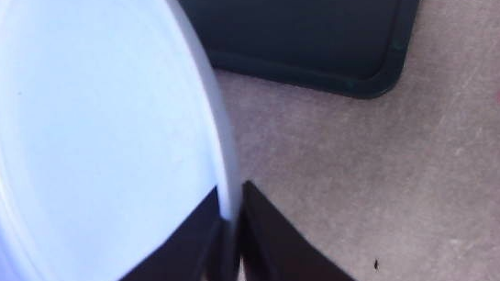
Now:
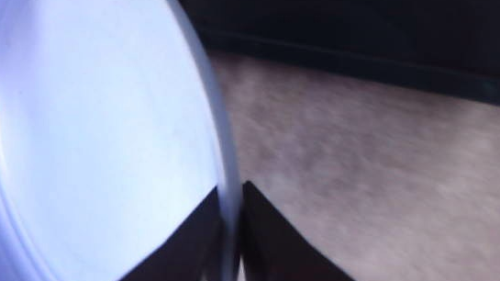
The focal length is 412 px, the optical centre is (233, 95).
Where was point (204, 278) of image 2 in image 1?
on the gripper
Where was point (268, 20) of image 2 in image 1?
[221, 42]
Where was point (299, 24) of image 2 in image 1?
[242, 46]
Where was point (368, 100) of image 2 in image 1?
[282, 95]
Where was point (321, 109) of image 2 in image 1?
[251, 101]
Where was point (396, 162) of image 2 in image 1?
[296, 133]
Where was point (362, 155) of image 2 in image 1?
[275, 130]
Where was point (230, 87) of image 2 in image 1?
hidden
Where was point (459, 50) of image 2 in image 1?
[335, 66]
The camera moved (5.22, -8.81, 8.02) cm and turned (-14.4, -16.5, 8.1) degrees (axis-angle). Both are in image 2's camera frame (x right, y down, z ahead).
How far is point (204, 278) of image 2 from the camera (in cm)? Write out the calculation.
Match in image 1: it moves with the camera, so can't triangulate
Depth ≈ 7.8 cm
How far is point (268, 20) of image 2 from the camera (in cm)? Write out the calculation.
Match in image 1: (221, 42)
Lens distortion: small
Corrected for the turn = (221, 42) rotated by (14.4, 16.5, -8.1) degrees = (330, -80)
Shift in y = -80 - 20 = -100 px
Pixels from centre = -80 - 95 = -175 px
Depth = (focal length · move down - pixels from centre · move ahead) / shift = (412 · (-8.81) - (-175) · 8.02) / (-100) = (-3629.72 - (-1403.5)) / (-100) = -2226.22 / (-100) = 22.3 cm
